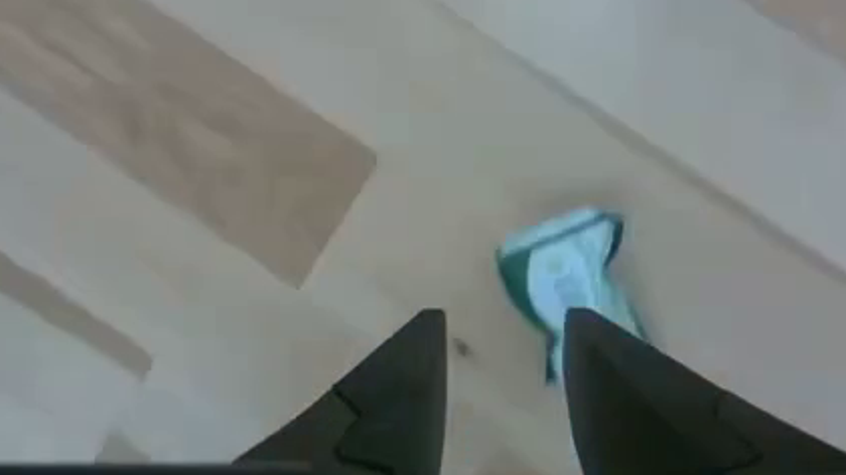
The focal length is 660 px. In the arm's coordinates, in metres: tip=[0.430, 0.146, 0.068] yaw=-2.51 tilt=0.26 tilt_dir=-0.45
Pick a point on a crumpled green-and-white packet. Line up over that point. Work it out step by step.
Crumpled green-and-white packet: at (565, 282)
Spot straight below the gripper: (515, 258)
Gap right in the picture ≈ 0.013 m
Gap up in the picture ≈ -0.006 m
Picture right, in the arm's axes = (cos(yaw), sin(yaw)) = (cos(-2.51), sin(-2.51)) = (-0.807, -0.590)
Picture up, in the arm's axes = (-sin(yaw), cos(yaw)) = (0.590, -0.807)
Move = gap right × picture right + gap up × picture up = 0.013 × (-0.807, -0.590) + (-0.006) × (0.590, -0.807) = (-0.014, -0.003) m
New position = tip + move = (0.430, 0.146) + (-0.014, -0.003) = (0.416, 0.143) m
Distance to move = √((-0.014)² + (-0.003)²) = 0.014 m
Already lined up (within 0.02 m)? 0.014 < 0.02, so yes
